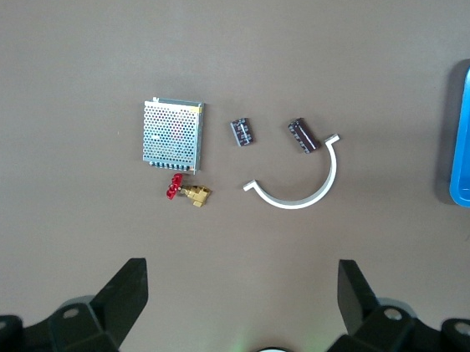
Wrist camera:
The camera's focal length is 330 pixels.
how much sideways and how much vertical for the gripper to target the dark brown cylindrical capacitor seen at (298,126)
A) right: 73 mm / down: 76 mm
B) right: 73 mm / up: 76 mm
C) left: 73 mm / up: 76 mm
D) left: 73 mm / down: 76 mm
B

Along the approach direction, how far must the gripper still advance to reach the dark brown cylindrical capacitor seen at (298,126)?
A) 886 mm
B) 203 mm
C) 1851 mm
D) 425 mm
D

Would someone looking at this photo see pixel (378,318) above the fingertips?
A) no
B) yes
A

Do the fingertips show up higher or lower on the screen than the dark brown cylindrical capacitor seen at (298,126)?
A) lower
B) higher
A

